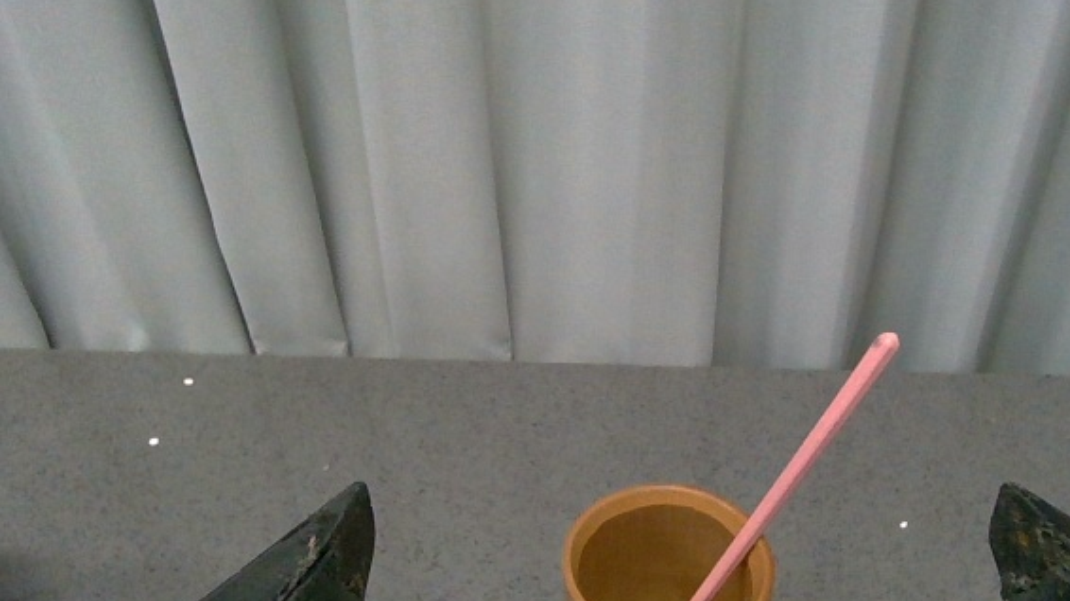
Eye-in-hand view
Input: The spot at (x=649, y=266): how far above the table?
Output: Around 9 cm.
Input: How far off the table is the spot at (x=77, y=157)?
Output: Around 18 cm.
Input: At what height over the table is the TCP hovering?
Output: Around 28 cm.
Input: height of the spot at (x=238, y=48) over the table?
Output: Around 26 cm.
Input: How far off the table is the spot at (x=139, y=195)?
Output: Around 15 cm.
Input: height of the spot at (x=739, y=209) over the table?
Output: Around 12 cm.
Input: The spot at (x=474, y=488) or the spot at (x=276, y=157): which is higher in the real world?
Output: The spot at (x=276, y=157).
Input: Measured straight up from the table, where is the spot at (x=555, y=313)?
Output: Around 4 cm.
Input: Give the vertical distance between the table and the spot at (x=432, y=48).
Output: Around 26 cm.
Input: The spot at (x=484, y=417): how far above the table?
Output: Around 0 cm.
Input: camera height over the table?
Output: Around 35 cm.
